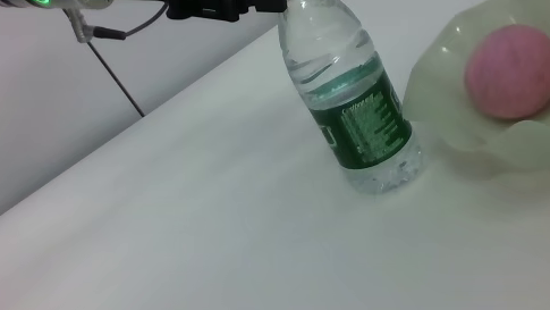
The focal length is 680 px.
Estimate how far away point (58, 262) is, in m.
0.650
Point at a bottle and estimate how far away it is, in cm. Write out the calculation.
Location: (350, 83)
Edge pixels: (297, 89), (375, 50)
Apparent size = sqrt((375 - 297)^2 + (89 - 50)^2) = 87 px
Actual size ≈ 5.8 cm
Distance from the camera = focal length * actual size / apparent size = 680 * 5.8 / 87 = 45.3 cm
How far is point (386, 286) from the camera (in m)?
0.423
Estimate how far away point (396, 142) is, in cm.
47.3
